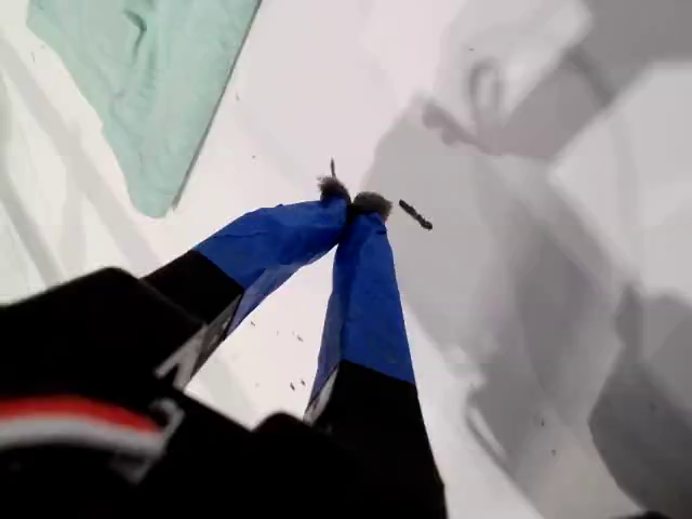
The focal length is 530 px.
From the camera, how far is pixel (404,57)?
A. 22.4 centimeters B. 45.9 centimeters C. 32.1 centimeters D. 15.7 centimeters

A. 22.4 centimeters

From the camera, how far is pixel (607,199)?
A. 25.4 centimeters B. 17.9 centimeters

B. 17.9 centimeters

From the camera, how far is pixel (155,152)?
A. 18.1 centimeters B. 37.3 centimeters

B. 37.3 centimeters

